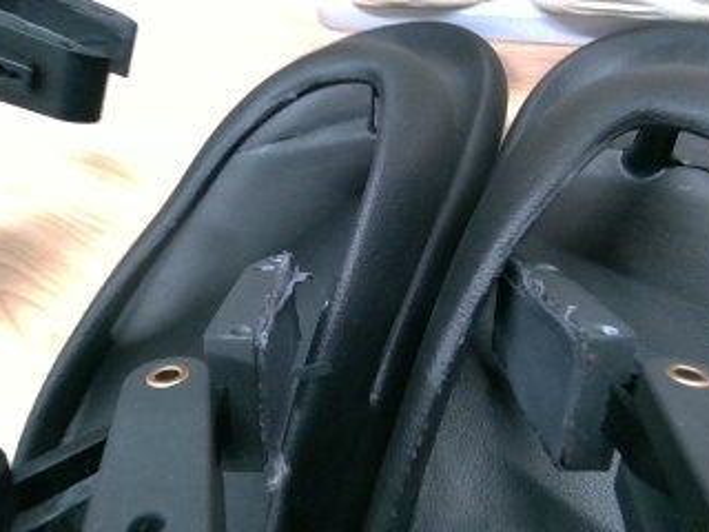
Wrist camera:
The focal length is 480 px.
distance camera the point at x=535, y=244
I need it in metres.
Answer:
About 0.150 m.
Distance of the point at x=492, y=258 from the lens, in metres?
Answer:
Roughly 0.089 m.
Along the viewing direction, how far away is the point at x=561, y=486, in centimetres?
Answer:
9.3 cm, roughly.
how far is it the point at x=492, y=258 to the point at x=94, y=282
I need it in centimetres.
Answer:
That's roughly 18.3 cm.
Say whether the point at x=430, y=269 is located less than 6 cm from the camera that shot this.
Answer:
No.
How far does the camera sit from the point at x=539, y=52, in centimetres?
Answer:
20.2 cm, roughly.
